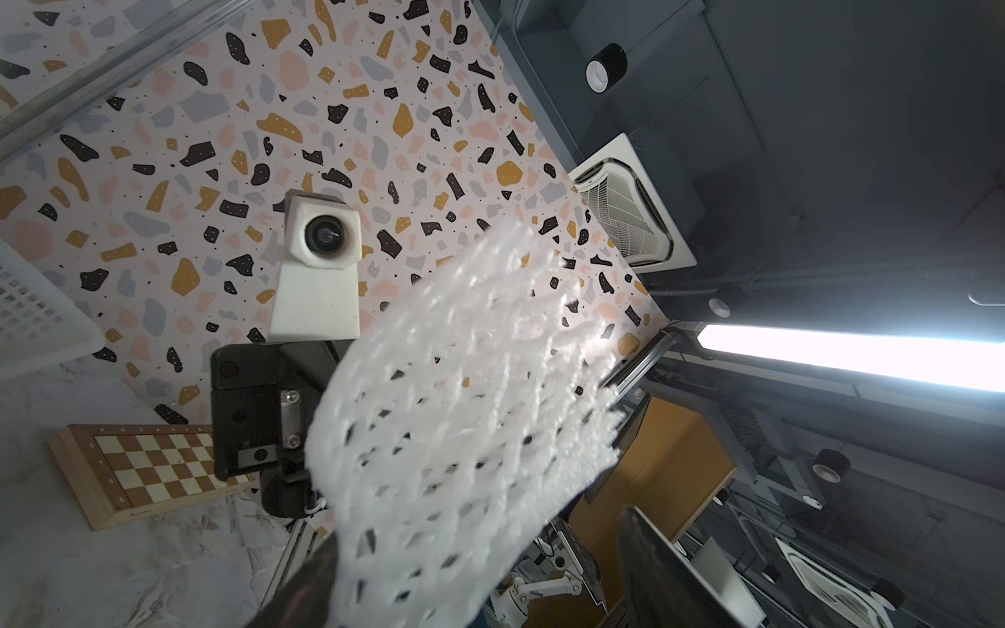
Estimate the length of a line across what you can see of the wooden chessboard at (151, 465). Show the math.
True size ≈ 12.2 cm
Opposite edges: (141, 425), (164, 512)
Size in pixels = sqrt((164 - 141)^2 + (512 - 425)^2) = 90 px
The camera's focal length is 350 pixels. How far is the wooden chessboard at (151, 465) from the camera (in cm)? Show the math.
Depth = focal length * true size / size in pixels = 350 * 12.2 / 90 = 47.4 cm
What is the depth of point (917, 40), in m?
1.440
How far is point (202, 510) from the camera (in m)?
0.526
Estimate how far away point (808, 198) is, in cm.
202.6
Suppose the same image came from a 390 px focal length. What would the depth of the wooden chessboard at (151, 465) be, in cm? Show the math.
Depth = focal length * true size / size in pixels = 390 * 12.2 / 90 = 52.9 cm
